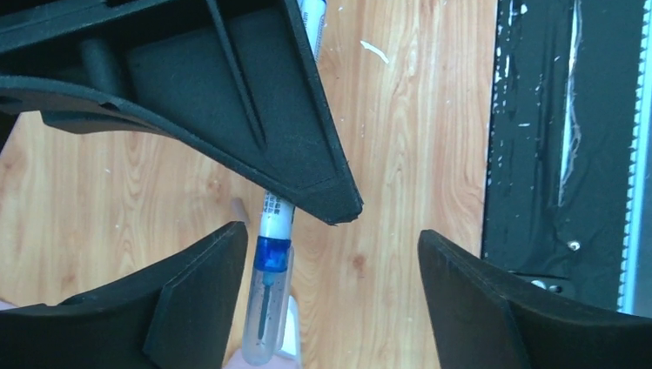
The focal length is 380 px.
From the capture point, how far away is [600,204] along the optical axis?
1.071 feet

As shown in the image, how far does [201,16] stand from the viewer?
117 mm

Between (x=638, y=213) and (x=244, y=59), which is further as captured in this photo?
(x=638, y=213)

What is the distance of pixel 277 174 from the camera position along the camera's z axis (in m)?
0.120

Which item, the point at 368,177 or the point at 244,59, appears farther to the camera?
the point at 368,177

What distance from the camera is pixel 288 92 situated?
12.2 centimetres

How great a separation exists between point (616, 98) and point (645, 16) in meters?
0.072

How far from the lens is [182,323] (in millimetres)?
86

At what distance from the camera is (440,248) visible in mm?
116

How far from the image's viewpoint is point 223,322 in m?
0.117

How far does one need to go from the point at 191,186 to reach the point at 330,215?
0.327 meters

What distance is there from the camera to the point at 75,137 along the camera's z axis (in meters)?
0.438

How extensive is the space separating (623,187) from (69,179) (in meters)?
0.576

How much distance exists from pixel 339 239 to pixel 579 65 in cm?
27.0

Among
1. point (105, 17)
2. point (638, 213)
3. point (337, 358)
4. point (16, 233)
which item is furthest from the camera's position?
point (16, 233)

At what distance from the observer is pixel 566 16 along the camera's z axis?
0.328 metres

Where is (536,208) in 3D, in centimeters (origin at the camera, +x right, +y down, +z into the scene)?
(19.3, 2.2, 33.9)

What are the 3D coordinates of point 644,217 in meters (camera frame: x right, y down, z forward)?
(0.279, 0.029, 0.320)

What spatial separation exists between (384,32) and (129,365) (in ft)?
1.175

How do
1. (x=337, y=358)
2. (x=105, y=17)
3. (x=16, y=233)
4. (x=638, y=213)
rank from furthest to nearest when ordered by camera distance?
(x=16, y=233) → (x=337, y=358) → (x=638, y=213) → (x=105, y=17)

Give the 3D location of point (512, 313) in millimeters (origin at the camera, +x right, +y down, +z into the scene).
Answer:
(35, 24, 69)

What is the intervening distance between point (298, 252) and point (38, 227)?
325 mm

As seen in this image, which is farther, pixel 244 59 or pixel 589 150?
pixel 589 150
